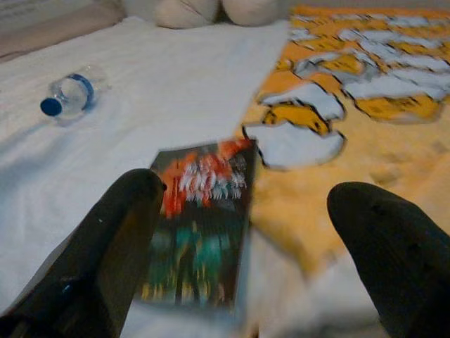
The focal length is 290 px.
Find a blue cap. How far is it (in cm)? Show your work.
Position in the image: (50, 105)
Endpoints: (51, 98), (51, 115)
Span in the image = 115 - 98 = 17 px
Real span ≈ 2.8 cm
Distance = focal length × real span / span in the image = 290 × 2.8 / 17 = 47.8 cm
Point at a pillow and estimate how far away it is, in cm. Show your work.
Position in the image: (172, 13)
Endpoints: (155, 14), (216, 14)
Span in the image = 216 - 155 = 61 px
Real span ≈ 23.7 cm
Distance = focal length × real span / span in the image = 290 × 23.7 / 61 = 112.7 cm
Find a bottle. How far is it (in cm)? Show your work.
Position in the image: (72, 94)
Endpoints: (65, 76), (83, 112)
Span in the image = √((83 - 65)² + (112 - 76)²) = 40 px
Real span ≈ 7.0 cm
Distance = focal length × real span / span in the image = 290 × 7.0 / 40 = 50.8 cm
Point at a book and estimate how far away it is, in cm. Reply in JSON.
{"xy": [199, 236], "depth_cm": 26.7}
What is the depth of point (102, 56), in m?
0.818
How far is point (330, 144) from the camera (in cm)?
37.5
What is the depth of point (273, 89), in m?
0.537
